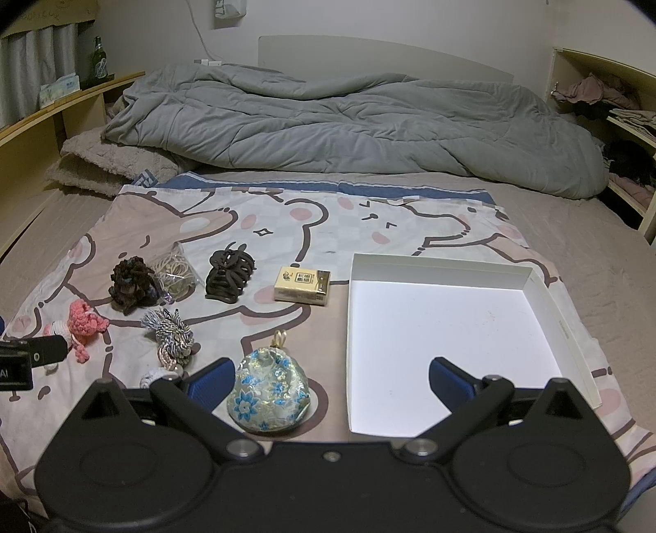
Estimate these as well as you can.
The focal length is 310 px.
Need the closer of the empty white tray seen at 537,287 and the floral pouch seen at 269,396 to the camera. floral pouch
What's the distance to the spot at 467,160 from the camera position (inches)? Digits only. 32.3
Which one is closer to the lens, the spot at 93,251 or the spot at 445,142, in this image? spot at 93,251
Which is more close to camera, the spot at 338,194 or the spot at 287,71? spot at 338,194
depth of the spot at 307,141
In inches, please. Digits only. 30.8
Tell me if the spot at 577,200 is beyond 51 inches from the camera. no
